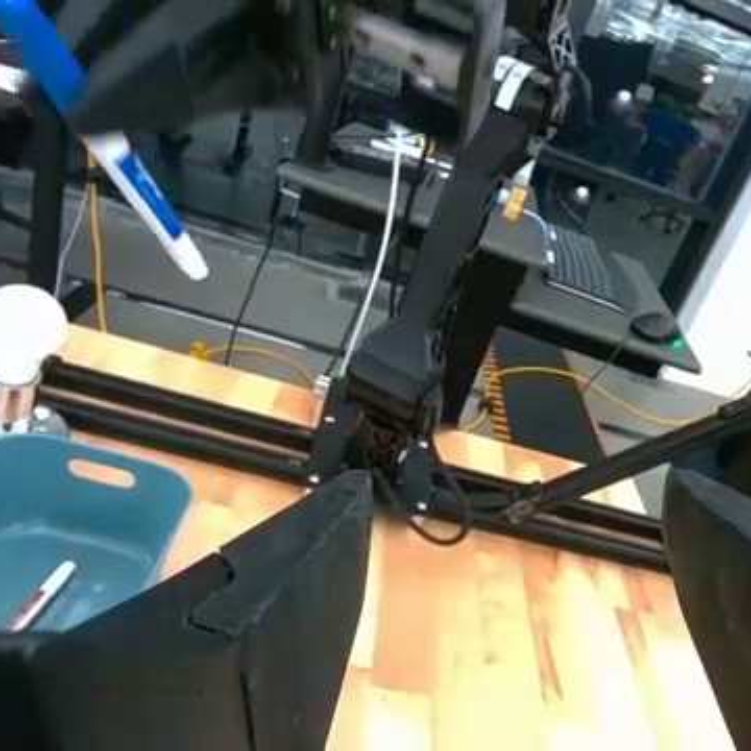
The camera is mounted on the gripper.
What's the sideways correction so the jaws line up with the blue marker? 128mm to the left.
